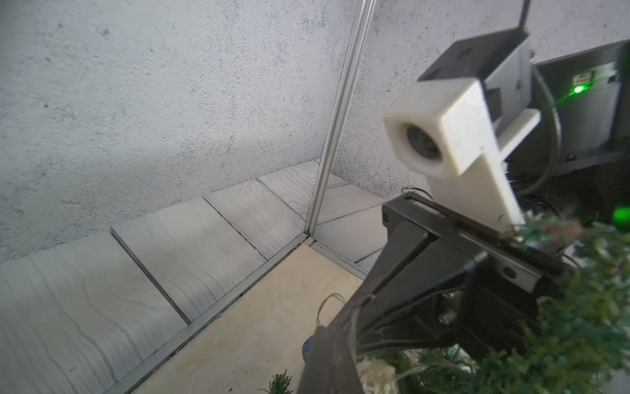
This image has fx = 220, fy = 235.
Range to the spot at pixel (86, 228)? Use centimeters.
24.9 centimeters
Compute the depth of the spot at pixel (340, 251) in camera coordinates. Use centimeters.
77.0 centimeters
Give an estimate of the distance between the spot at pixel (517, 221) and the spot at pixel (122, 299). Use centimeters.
42.6 centimeters
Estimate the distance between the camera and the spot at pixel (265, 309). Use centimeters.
49.5 centimeters
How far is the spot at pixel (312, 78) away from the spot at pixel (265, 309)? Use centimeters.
49.2 centimeters
